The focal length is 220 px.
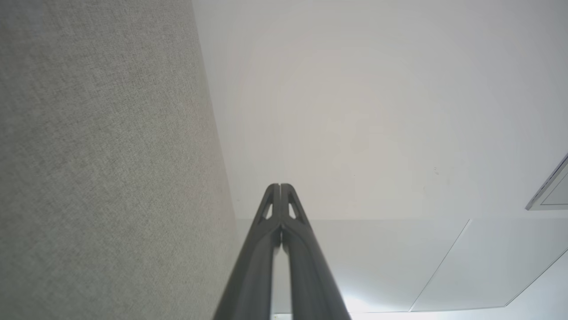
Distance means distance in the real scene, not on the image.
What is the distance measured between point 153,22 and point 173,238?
0.725 feet

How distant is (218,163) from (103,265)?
24.0 centimetres

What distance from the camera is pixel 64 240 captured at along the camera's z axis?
0.124 m

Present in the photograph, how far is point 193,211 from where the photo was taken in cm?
27.5

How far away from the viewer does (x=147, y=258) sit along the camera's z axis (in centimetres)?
18.7

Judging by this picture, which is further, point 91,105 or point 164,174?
point 164,174

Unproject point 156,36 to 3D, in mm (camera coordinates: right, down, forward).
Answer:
(-128, -119, 217)

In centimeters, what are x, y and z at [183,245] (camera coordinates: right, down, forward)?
(-11.3, 10.4, 24.6)

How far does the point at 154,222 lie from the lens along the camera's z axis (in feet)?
0.650

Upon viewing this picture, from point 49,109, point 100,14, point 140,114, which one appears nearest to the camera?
point 49,109

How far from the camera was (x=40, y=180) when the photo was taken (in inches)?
4.43

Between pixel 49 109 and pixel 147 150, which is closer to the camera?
pixel 49 109

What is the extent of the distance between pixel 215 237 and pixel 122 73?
0.877ft

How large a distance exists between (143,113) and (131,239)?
0.107 m

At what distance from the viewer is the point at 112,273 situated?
0.154 metres

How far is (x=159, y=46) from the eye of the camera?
0.723 ft

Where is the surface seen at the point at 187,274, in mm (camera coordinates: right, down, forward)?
(-111, 140, 250)

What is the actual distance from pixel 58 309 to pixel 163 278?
9.5 cm

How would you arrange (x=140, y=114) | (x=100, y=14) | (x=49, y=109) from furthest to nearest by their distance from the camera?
(x=140, y=114) → (x=100, y=14) → (x=49, y=109)

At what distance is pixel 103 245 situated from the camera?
0.149m

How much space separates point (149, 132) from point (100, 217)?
82 millimetres

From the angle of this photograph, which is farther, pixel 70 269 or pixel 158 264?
pixel 158 264

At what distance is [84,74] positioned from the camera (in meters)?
0.138
